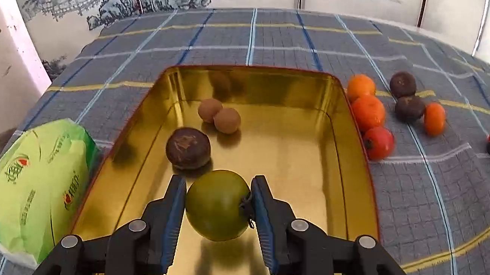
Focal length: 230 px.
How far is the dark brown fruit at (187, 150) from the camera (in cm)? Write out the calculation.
True size ≈ 4.1 cm
Edge pixels: (168, 138), (209, 164)
Size in pixels = √((209 − 168)² + (164 − 138)²) = 49 px
Depth = focal length × true size / size in pixels = 230 × 4.1 / 49 = 19.2 cm
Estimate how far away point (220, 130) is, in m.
0.216
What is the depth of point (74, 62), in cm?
39.5
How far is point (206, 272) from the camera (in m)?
0.133
